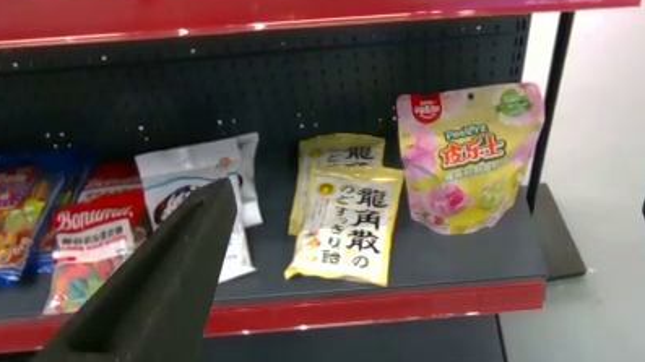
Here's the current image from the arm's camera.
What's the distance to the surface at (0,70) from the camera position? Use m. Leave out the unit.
0.816
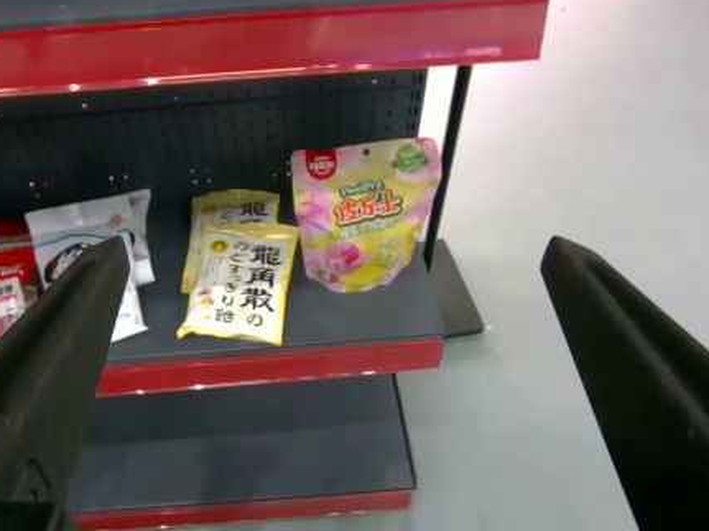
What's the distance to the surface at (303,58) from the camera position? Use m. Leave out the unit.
0.356
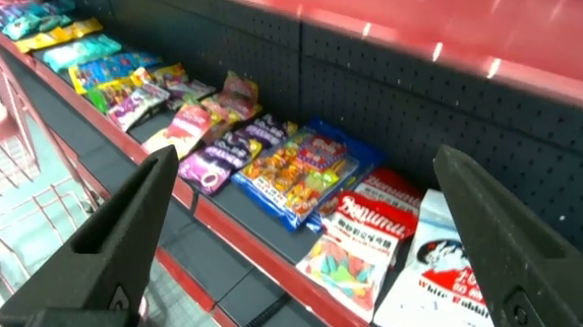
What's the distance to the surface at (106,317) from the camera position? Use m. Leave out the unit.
0.064
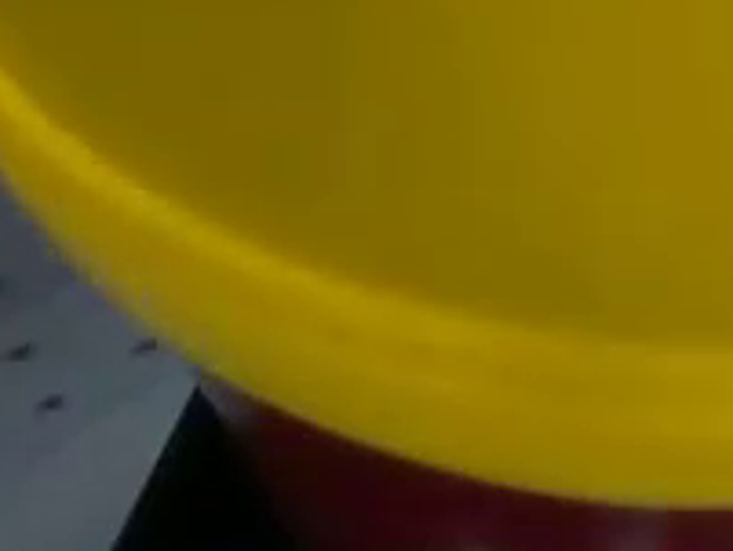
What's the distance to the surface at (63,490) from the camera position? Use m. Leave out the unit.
0.297
